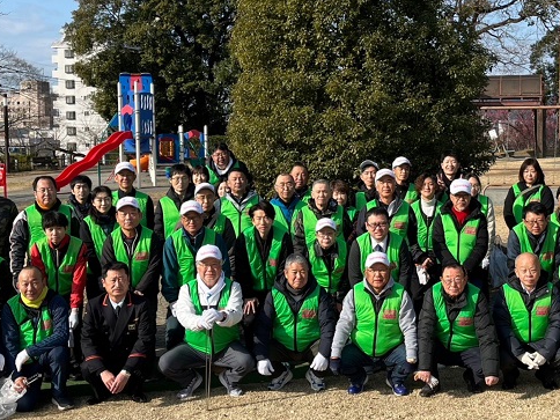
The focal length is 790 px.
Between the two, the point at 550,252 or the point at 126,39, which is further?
the point at 126,39

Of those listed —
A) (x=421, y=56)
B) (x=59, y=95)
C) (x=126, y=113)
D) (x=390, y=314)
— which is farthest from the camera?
(x=59, y=95)

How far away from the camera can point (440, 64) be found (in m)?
9.99

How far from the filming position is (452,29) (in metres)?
10.2

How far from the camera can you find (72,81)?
77.6 metres

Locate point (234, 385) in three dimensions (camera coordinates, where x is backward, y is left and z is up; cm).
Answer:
(-572, 32, -124)

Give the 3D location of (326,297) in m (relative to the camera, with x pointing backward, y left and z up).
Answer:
(-5.87, -0.35, -0.64)

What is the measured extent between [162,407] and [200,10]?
2523 cm

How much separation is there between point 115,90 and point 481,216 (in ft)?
86.7

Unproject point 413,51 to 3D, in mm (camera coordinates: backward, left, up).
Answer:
(-9725, -1676, 1989)

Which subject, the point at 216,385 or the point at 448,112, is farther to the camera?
the point at 448,112

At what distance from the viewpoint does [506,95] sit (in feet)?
48.5

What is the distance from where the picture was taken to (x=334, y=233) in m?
5.98

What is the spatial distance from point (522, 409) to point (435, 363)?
0.66 metres

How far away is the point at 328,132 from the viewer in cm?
960

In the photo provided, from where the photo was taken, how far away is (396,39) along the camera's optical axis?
972 cm

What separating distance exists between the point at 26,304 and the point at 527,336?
3498 millimetres

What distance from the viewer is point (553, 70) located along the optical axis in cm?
3880

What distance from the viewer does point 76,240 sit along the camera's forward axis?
6.05m

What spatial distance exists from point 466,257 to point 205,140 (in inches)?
778

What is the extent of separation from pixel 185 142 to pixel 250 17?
54.0 ft

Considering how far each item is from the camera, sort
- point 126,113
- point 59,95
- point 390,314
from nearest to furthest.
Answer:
point 390,314, point 126,113, point 59,95
